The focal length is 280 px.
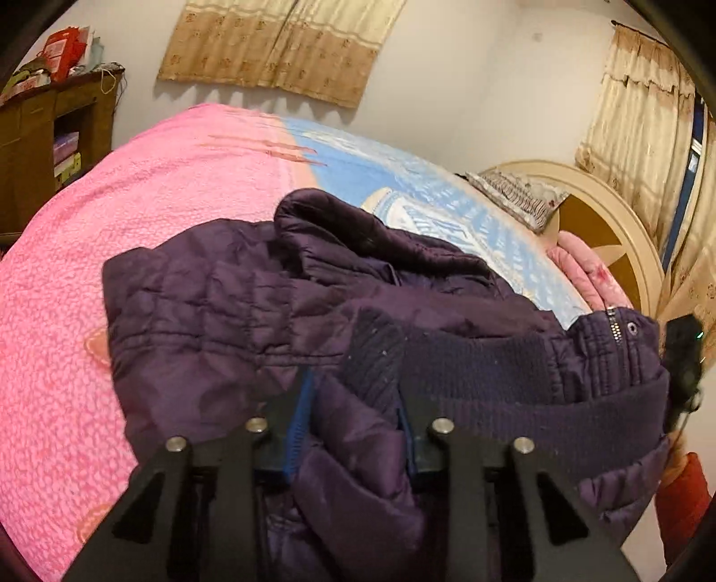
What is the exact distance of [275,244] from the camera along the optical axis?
231 mm

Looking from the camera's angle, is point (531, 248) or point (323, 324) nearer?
point (323, 324)

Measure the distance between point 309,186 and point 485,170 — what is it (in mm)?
1865

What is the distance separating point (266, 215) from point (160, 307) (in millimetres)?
199

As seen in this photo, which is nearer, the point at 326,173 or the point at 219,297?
the point at 219,297

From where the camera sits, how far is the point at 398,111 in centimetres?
175.9

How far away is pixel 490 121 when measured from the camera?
1.59 meters

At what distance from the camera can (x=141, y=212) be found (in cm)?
21.5

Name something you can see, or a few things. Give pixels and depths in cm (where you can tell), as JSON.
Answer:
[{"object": "ribbed cuff", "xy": [376, 345]}, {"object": "round cream headboard", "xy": [604, 215]}, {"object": "pink blanket", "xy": [157, 179], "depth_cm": 27.0}, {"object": "pink garment", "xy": [578, 272], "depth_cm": 78.8}, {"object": "wooden desk", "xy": [40, 134]}, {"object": "dark purple quilted jacket", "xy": [224, 305], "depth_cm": 16.1}]

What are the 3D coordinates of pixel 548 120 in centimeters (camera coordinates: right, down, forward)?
(133.0, -125.5, 114.5)

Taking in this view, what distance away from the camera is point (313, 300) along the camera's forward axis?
0.20m

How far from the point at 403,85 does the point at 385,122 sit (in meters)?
0.37

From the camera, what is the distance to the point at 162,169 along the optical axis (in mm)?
293

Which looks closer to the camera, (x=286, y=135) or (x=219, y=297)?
(x=219, y=297)

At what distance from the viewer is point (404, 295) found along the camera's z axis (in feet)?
0.79

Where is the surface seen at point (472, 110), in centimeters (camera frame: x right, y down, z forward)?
(103.6, -167.1, 172.0)

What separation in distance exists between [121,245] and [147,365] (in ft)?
0.48

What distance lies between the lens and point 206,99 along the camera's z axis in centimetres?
129.6
